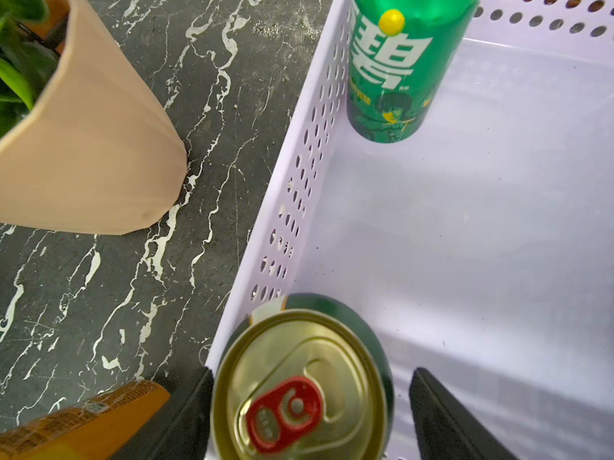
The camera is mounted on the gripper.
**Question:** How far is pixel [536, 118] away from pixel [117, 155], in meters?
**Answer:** 0.315 meters or so.

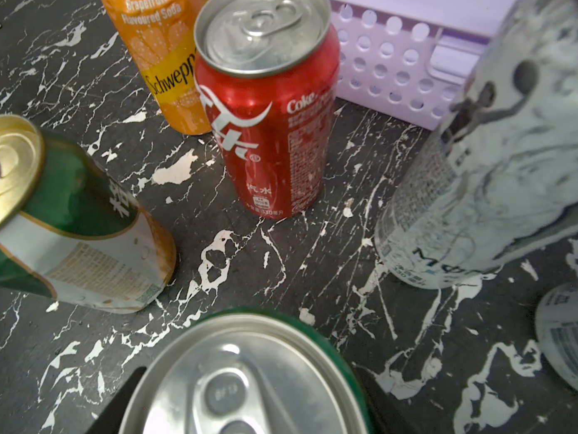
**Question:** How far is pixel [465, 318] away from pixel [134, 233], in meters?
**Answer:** 0.192 meters or so.

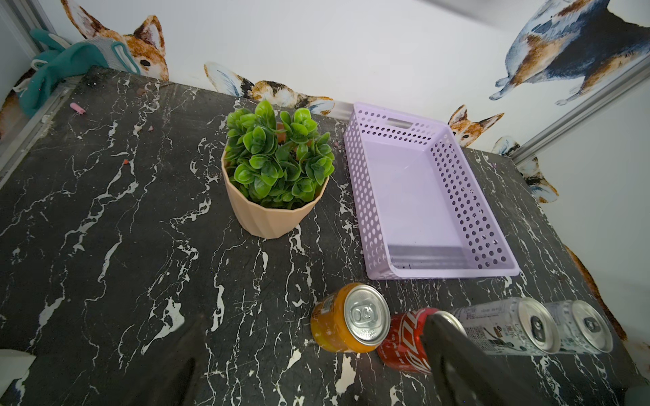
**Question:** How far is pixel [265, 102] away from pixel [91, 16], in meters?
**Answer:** 0.400 meters or so.

